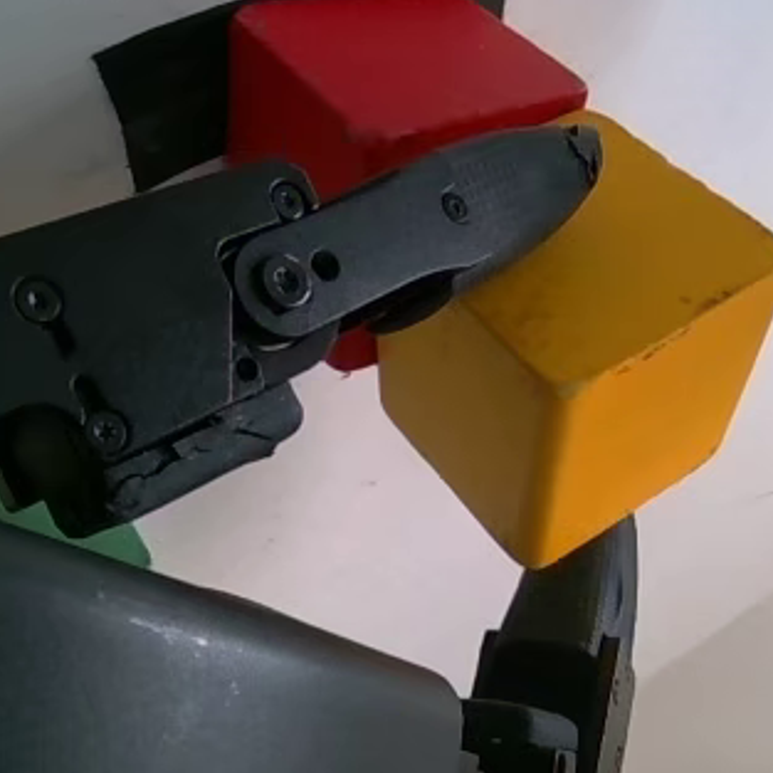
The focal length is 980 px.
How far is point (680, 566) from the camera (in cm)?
57.5
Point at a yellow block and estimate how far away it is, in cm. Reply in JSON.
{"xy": [576, 384], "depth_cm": 12.3}
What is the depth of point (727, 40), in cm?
25.6
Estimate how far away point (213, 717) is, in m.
0.069
